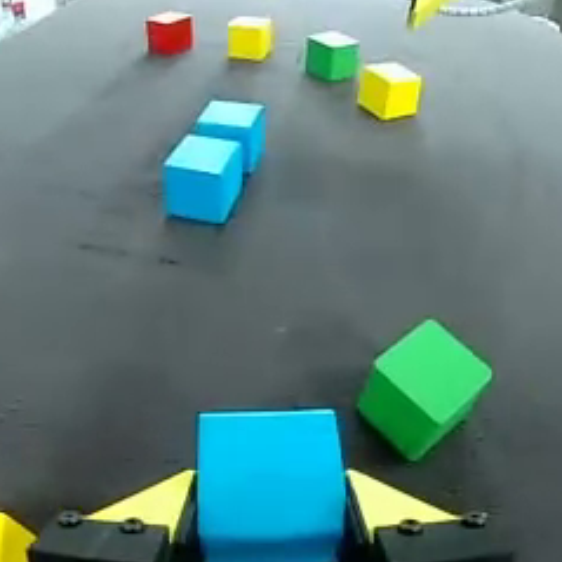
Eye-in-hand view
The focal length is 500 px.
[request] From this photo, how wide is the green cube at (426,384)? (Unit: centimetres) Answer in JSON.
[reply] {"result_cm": 3.9}
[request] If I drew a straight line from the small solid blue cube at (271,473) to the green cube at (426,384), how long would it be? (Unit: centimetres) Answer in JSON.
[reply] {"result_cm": 6.9}
